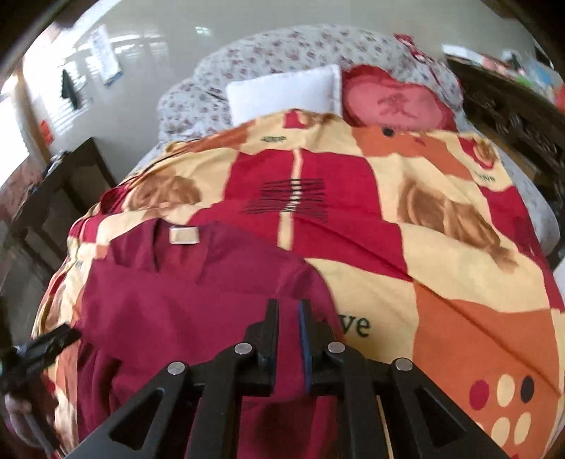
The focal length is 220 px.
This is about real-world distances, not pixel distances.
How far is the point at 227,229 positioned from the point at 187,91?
86.1 cm

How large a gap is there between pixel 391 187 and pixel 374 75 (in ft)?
2.014

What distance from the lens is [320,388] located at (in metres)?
0.063

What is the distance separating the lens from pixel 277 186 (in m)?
0.355

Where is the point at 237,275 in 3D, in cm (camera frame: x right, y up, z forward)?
(-4.5, -2.5, 20.9)

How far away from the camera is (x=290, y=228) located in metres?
0.221

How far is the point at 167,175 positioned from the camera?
0.383 meters

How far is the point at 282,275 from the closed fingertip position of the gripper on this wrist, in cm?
6.0

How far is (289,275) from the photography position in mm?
184

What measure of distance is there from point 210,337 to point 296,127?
424 mm

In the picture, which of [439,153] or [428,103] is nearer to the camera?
[439,153]

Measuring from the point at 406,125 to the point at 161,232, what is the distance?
675 millimetres

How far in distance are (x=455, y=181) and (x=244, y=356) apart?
41.6 cm

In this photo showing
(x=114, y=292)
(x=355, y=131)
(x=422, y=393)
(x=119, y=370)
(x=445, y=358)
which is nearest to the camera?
(x=422, y=393)

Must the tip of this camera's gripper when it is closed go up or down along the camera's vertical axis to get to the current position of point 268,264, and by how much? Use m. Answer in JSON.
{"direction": "up", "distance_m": 0.024}

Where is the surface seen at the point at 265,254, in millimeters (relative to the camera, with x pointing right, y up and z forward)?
(-17, -4, 203)

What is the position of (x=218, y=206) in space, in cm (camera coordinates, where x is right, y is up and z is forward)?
(-9.7, 6.6, 31.0)

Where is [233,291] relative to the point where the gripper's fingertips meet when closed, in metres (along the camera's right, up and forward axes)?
(-0.049, -0.003, 0.075)

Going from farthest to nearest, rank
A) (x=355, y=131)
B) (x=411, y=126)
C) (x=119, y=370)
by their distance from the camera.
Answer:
1. (x=411, y=126)
2. (x=355, y=131)
3. (x=119, y=370)

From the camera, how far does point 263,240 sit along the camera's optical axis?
0.691 ft

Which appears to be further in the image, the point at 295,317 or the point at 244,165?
the point at 244,165

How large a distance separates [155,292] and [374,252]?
0.247 metres

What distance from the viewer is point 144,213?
315 millimetres

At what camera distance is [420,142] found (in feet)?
1.175

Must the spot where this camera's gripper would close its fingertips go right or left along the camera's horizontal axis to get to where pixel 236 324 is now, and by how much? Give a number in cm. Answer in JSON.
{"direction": "left", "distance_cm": 4.5}

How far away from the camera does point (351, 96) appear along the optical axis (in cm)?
57.4

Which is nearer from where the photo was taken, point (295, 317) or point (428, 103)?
point (295, 317)
